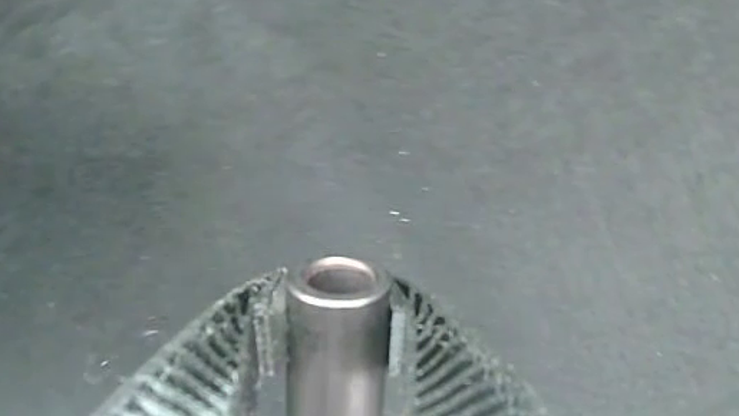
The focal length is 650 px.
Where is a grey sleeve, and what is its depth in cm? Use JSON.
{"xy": [336, 375], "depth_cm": 12.0}
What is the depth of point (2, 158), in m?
0.22
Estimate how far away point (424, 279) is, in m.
0.22
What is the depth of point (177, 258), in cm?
21.9
